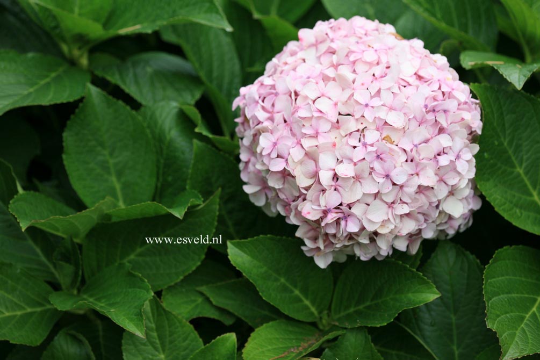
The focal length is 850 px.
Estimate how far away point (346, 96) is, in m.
0.654
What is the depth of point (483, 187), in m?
0.694
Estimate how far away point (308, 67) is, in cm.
68.6
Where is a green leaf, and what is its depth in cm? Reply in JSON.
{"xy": [148, 253], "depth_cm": 73.6}
